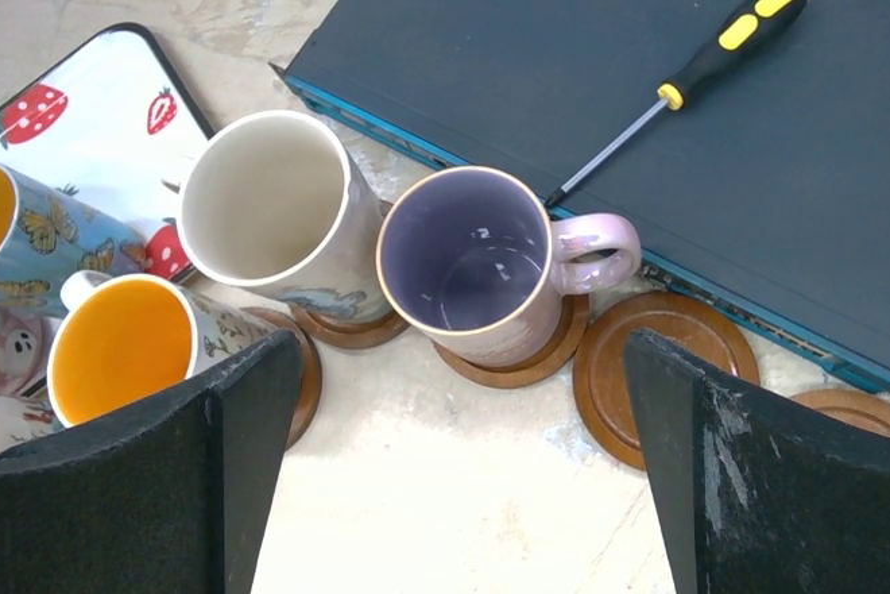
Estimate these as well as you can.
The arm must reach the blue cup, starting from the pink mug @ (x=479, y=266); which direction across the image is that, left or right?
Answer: left
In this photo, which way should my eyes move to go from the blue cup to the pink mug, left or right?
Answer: right
